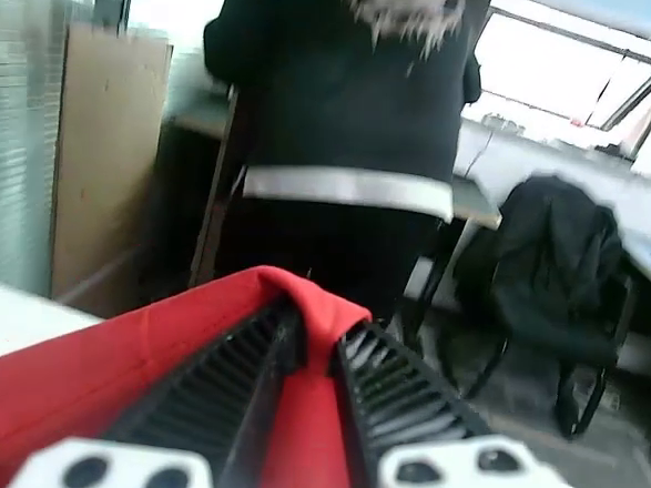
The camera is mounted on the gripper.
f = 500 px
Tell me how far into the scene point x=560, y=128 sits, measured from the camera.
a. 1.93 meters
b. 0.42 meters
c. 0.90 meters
a
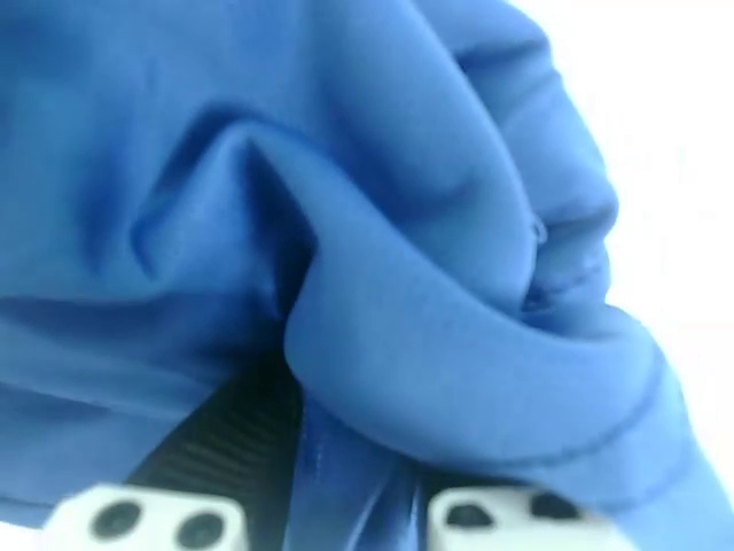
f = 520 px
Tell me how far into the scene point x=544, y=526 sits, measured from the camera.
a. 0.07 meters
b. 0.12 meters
a
